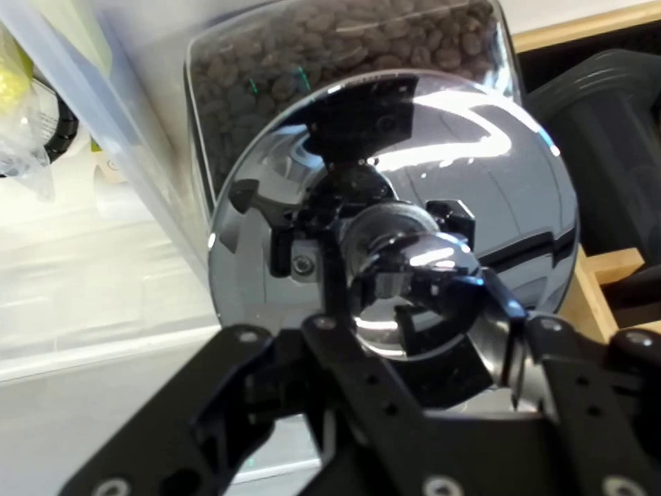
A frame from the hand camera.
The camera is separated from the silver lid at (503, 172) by 6.7 in.
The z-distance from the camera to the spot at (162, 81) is 11.0 in.
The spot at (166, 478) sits 3.1 in from the camera.
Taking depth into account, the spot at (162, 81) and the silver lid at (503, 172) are 7.8 in apart.
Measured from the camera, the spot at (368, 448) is 3.1 in away.
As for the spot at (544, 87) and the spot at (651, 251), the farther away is the spot at (544, 87).
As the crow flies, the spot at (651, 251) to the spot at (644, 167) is 2.1 in.
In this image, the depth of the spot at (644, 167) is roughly 11.2 in.
